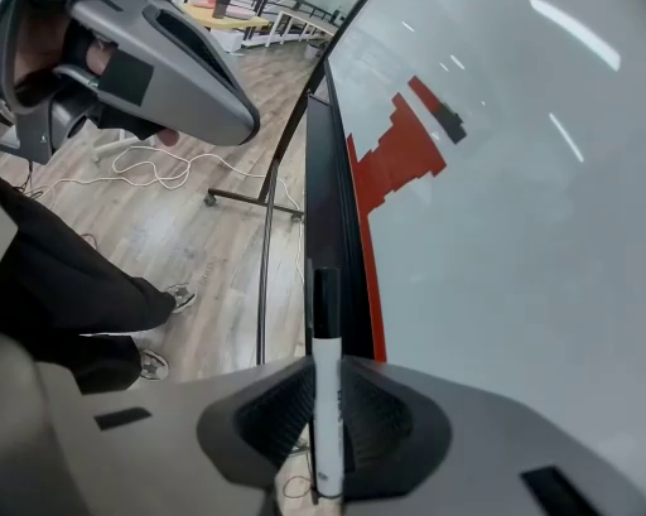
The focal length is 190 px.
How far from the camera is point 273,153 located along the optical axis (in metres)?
1.26

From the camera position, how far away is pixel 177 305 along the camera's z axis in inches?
27.39

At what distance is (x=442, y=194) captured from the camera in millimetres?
94

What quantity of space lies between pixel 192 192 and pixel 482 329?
1.22 metres

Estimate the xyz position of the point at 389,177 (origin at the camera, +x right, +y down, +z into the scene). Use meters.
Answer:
(0.051, -0.062, 0.136)

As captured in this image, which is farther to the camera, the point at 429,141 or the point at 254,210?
the point at 254,210

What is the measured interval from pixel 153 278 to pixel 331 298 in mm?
979

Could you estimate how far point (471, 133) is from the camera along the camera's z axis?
7.8cm

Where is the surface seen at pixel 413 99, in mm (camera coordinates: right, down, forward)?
(72, -128, 119)

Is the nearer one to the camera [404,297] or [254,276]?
[404,297]

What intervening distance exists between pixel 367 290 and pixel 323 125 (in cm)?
21.9

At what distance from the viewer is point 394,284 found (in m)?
0.12

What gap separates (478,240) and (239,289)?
0.95 meters

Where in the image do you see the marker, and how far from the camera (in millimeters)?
(326, 332), 104 millimeters

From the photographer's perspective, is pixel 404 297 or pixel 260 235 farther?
pixel 260 235

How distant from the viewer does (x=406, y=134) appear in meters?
0.12

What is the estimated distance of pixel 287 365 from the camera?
9.4cm

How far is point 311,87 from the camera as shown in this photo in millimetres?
479
